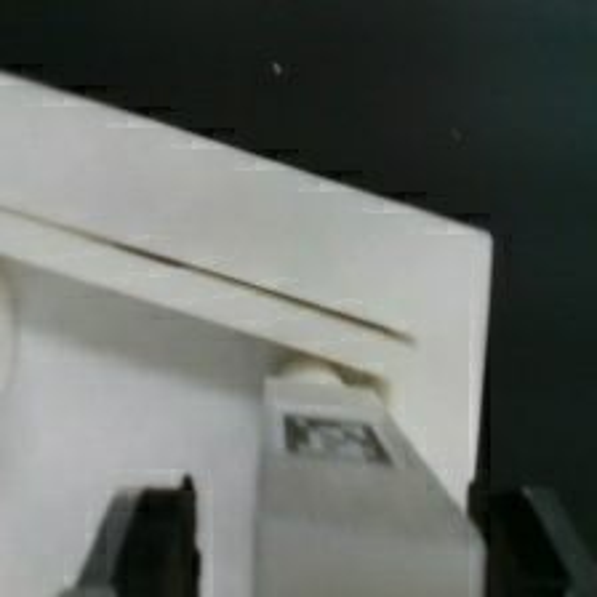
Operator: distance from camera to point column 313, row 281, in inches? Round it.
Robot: The depth is 5 in.
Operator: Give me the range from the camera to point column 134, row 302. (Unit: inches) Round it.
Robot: I'd estimate 6 in.
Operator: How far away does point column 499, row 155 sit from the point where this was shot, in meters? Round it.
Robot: Roughly 0.15 m.
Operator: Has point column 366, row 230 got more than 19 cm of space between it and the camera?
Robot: No
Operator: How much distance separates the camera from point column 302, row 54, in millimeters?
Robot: Estimated at 146 mm.
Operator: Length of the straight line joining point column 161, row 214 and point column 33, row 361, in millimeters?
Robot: About 60 mm apart.
